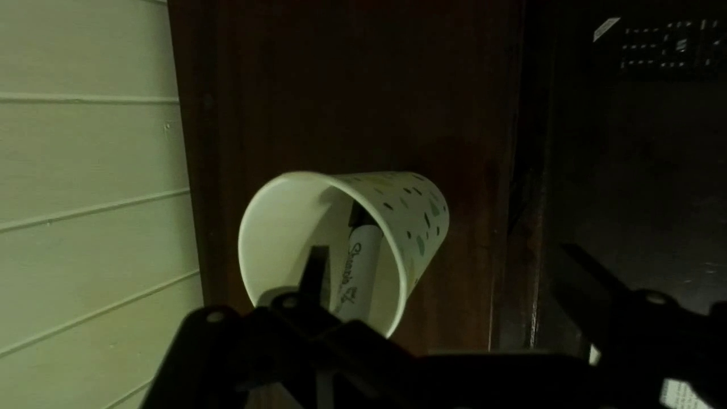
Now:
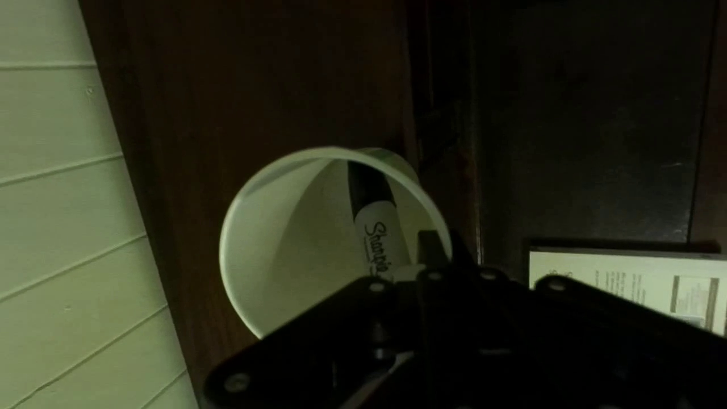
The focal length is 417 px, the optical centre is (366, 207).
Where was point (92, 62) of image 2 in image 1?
[174, 99]
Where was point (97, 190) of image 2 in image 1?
[160, 224]
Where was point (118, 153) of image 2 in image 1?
[185, 188]
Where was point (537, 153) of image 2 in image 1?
[611, 234]
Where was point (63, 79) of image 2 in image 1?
[146, 114]
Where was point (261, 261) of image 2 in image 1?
moved
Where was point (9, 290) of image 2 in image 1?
[63, 322]
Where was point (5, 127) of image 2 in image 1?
[87, 159]
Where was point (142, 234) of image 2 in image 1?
[194, 270]
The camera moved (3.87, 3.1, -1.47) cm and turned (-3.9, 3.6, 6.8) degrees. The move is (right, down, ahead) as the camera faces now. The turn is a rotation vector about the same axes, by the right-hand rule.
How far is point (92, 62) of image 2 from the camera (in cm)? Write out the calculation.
In image 1: (174, 99)
Lens distortion: small
Corrected for the turn = (174, 99) rotated by (3.9, -3.6, -6.8) degrees = (123, 91)
Shift in x = 123 - 92 = 31 px
Pixels from centre = 123 - 366 = -243 px
Depth = (focal length * move right - pixels from centre * move ahead) / shift = (417 * 3.87 - (-243) * (-1.47)) / 31 = (1613.79 - 357.21) / 31 = 1256.58 / 31 = 40.5 cm
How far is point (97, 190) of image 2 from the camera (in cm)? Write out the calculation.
In image 1: (160, 224)
Lens distortion: small
Corrected for the turn = (160, 224) rotated by (3.9, -3.6, -6.8) degrees = (129, 222)
Shift in x = 129 - 97 = 32 px
Pixels from centre = 129 - 366 = -237 px
Depth = (focal length * move right - pixels from centre * move ahead) / shift = (417 * 3.87 - (-237) * (-1.47)) / 32 = (1613.79 - 348.39) / 32 = 1265.4 / 32 = 39.5 cm
